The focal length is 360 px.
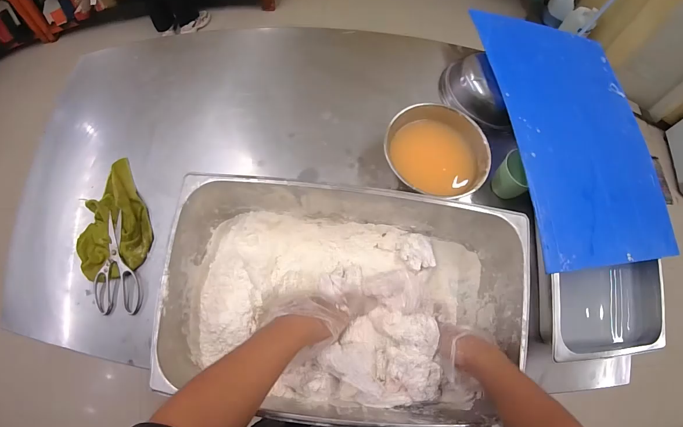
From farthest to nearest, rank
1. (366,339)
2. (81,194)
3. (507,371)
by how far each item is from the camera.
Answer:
(81,194) → (366,339) → (507,371)

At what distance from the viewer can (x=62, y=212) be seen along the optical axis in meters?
0.609

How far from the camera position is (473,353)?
1.398 ft

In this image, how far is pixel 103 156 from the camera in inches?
26.22

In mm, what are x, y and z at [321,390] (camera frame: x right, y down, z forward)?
(-28, 241, 447)

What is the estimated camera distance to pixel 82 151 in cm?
65.8

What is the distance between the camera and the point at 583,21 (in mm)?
1353

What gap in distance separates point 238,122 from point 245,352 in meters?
0.518

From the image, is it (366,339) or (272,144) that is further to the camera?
(272,144)

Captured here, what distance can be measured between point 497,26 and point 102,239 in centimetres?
93.1

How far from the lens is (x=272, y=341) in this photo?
0.376m

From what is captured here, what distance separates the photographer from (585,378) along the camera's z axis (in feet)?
3.209

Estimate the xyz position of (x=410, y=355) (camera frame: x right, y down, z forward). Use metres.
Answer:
(0.096, 0.196, 0.464)

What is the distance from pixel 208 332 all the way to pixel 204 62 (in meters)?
0.652

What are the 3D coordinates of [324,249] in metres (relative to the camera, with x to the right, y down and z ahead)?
(-0.028, 0.061, 0.605)

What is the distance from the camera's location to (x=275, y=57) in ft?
2.617

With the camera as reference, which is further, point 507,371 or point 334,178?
point 334,178

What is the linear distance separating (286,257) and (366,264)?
13.5 centimetres

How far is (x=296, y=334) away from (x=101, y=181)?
0.572 metres

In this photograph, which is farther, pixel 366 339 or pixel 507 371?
pixel 366 339

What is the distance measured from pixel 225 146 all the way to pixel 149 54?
433 millimetres

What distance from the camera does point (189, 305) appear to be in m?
0.514

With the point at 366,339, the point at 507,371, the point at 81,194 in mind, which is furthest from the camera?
the point at 81,194
